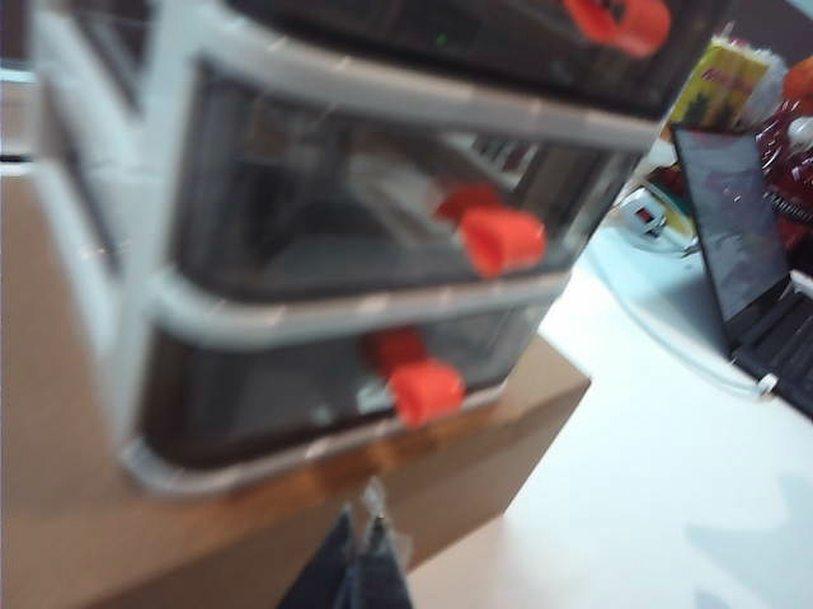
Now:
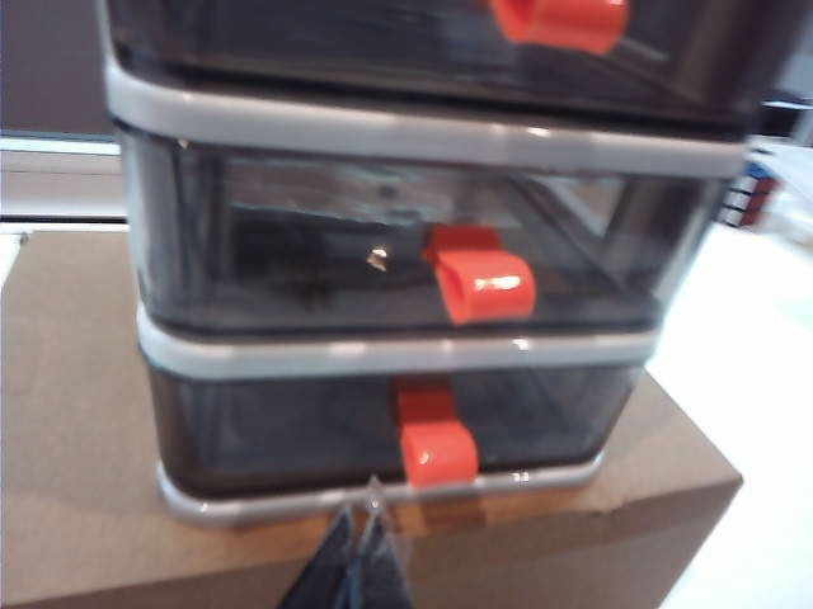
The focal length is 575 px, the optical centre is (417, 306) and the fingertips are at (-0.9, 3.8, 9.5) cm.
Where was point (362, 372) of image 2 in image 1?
[380, 327]
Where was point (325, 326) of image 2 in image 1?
[354, 284]
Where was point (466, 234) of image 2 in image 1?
[479, 193]
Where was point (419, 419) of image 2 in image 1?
[404, 364]
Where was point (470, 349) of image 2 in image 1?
[459, 297]
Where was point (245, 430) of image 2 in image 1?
[260, 395]
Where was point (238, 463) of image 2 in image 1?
[248, 429]
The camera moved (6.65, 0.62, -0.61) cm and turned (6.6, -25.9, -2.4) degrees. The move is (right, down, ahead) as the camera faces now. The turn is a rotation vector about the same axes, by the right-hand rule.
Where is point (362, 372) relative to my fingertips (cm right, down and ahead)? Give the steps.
In image 1: (380, 327)
Lens distortion: small
Without the rotation = (380, 327) rotated by (-6.6, 25.9, 2.4) degrees = (651, 404)
Shift in x = 651 - 362 = 289 px
Pixels from centre = 651 - 417 = 234 px
Depth = (focal length * move right - pixels from centre * move ahead) / shift = (575 * 6.65 - 234 * (-0.61)) / 289 = (3823.75 - (-142.74)) / 289 = 3966.49 / 289 = 13.7 cm
Right of the camera = (x - centre x) * depth / focal length = (362 - 417) * 13.7 / 575 = -1.3 cm
Down from the camera = (y - centre y) * depth / focal length = (372 - 306) * 13.7 / 575 = 1.6 cm
From the fingertips = (right, down, depth) - fingertips = (-1.3, 1.6, 13.7) - (-0.9, 3.8, 9.5) = (-0.4, -2.2, 4.2) cm
If I closed now, would that point be between the fingertips? no
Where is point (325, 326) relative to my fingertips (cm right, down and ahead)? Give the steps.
In image 1: (354, 284)
Lens distortion: small
Without the rotation = (354, 284) rotated by (-6.6, 25.9, 2.4) degrees = (622, 355)
Shift in x = 622 - 325 = 297 px
Pixels from centre = 622 - 417 = 205 px
Depth = (focal length * move right - pixels from centre * move ahead) / shift = (575 * 6.65 - 205 * (-0.61)) / 297 = (3823.75 - (-125.05)) / 297 = 3948.8 / 297 = 13.3 cm
Right of the camera = (x - centre x) * depth / focal length = (325 - 417) * 13.3 / 575 = -2.1 cm
Down from the camera = (y - centre y) * depth / focal length = (326 - 306) * 13.3 / 575 = 0.5 cm
From the fingertips = (right, down, depth) - fingertips = (-2.1, 0.5, 13.3) - (-0.9, 3.8, 9.5) = (-1.2, -3.3, 3.8) cm
If I closed now, would that point be between the fingertips? no
